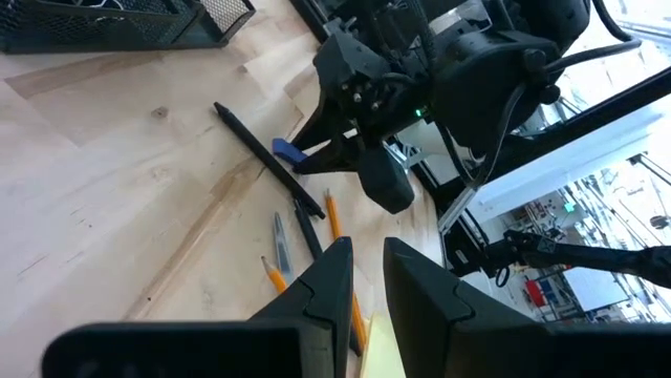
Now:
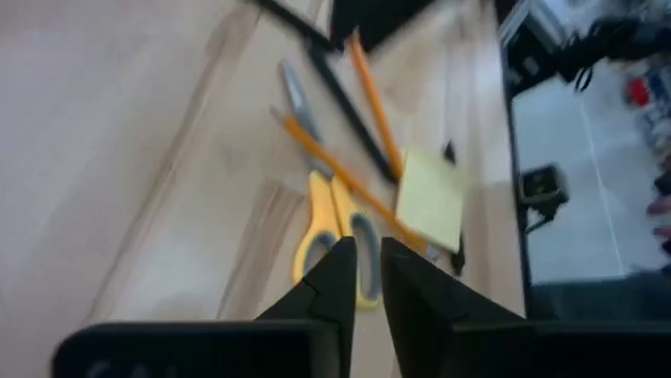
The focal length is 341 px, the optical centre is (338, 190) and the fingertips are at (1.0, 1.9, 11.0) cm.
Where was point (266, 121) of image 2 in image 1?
[256, 267]
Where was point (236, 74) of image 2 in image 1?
[234, 217]
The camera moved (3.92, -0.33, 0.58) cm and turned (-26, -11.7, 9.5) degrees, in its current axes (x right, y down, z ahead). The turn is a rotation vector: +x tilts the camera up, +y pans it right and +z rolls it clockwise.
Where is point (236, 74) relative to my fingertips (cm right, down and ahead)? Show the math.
Same point in image 1: (234, 217)
Lens distortion: small
With the camera's turn undone = (234, 217) rotated by (26, 11.7, -9.5) degrees = (296, 70)
Parallax in x = 296 - 236 = 60 px
Pixels from centre = 296 - 338 = -42 px
Depth = (focal length * move right - pixels from centre * move ahead) / parallax = (341 * 3.92 - (-42) * 0.58) / 60 = (1336.72 - (-24.36)) / 60 = 1361.08 / 60 = 22.7 cm
Right of the camera = (x - centre x) * depth / focal length = (236 - 338) * 22.7 / 341 = -6.8 cm
Down from the camera = (y - centre y) * depth / focal length = (74 - 190) * 22.7 / 341 = -7.7 cm
Offset = (right, down, depth) - fingertips = (-6.8, -7.7, 22.7) - (1.0, 1.9, 11.0) = (-7.8, -9.6, 11.7) cm
If I closed now, would that point be between the fingertips? no
